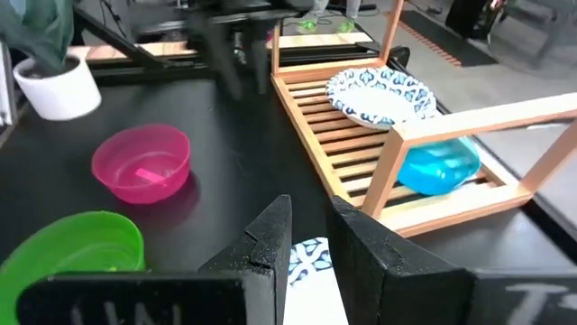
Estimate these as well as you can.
Operator: Estimate the camera's range to the surface at (x=471, y=199). Report lengths in millimetres. A rough figure will do. Use a full sentence.
Robot: The surface at (x=471, y=199) is at a depth of 358 millimetres.
Operator: Estimate the camera's range to the surface at (x=25, y=56). Report lengths in millimetres. A rough figure will do. Use a full sentence.
Robot: The surface at (x=25, y=56) is at a depth of 532 millimetres.
Operator: Estimate the camera's range to the surface at (x=141, y=122). Report lengths in millimetres. A rough figure will do. Use a full sentence.
Robot: The surface at (x=141, y=122) is at a depth of 503 millimetres.
Operator: Estimate the camera's range to the surface at (x=366, y=70). Report lengths in millimetres. A rough figure will do. Use a full sentence.
Robot: The surface at (x=366, y=70) is at a depth of 559 millimetres.
